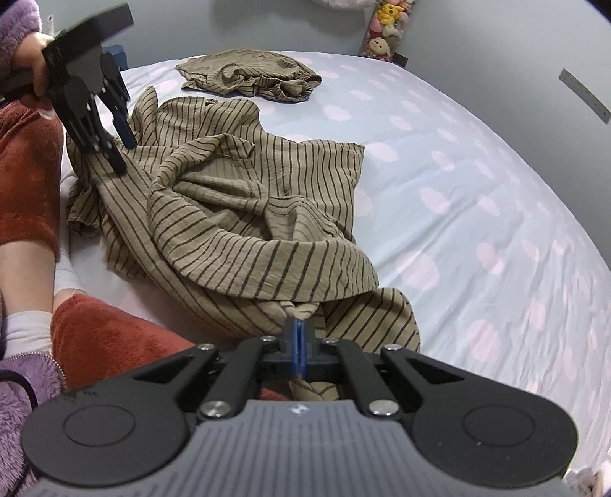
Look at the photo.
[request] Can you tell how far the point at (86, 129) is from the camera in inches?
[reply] Roughly 8.8 inches.
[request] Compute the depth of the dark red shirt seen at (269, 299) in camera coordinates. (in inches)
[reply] Not in frame.
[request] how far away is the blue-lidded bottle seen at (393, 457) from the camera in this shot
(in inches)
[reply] No blue-lidded bottle in this image.
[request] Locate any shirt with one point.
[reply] (248, 213)
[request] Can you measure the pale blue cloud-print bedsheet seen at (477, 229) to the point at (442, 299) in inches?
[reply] Roughly 8.4 inches.
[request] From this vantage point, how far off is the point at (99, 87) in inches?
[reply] Roughly 9.0 inches.
